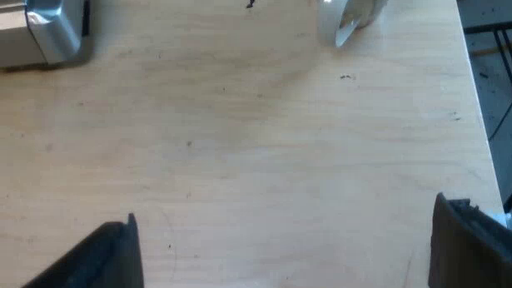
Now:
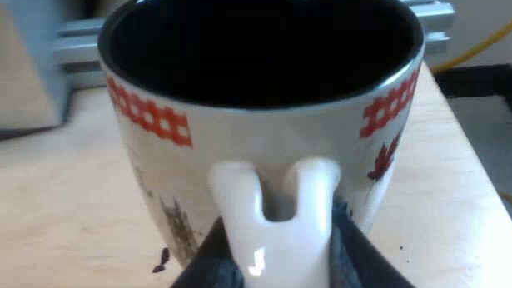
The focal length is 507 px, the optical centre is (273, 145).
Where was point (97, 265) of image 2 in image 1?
[215, 3]
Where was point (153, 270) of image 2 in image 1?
[246, 7]
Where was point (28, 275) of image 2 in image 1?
[179, 7]
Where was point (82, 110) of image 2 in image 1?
out of view
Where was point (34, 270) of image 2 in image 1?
[182, 5]
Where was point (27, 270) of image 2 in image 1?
[178, 5]
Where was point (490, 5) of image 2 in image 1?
out of view
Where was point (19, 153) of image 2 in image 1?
out of view
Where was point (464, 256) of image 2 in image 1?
[419, 2]
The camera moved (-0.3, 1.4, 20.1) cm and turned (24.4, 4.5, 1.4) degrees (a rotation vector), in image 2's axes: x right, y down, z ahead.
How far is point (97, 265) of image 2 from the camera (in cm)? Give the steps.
Same point in image 1: (215, 3)
Lens distortion: small
With the camera's turn undone = (215, 3) rotated by (-24.4, -4.5, -1.4) degrees = (175, 225)
Disparity in x = 175 - 97 = 78 px
Pixels from centre = 175 - 273 = -98 px
Depth = (focal length · move right - pixels from centre · move ahead) / disparity = (507 · (-0.3) - (-98) · 20.1) / 78 = (-152.1 - (-1969.8)) / 78 = 1817.7 / 78 = 23.3 cm
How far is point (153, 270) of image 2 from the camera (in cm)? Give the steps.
Same point in image 1: (246, 7)
Lens distortion: small
With the camera's turn undone = (246, 7) rotated by (-24.4, -4.5, -1.4) degrees = (206, 228)
Disparity in x = 206 - 153 = 53 px
Pixels from centre = 206 - 273 = -67 px
Depth = (focal length · move right - pixels from centre · move ahead) / disparity = (507 · (-0.3) - (-67) · 20.1) / 53 = (-152.1 - (-1346.7)) / 53 = 1194.6 / 53 = 22.5 cm
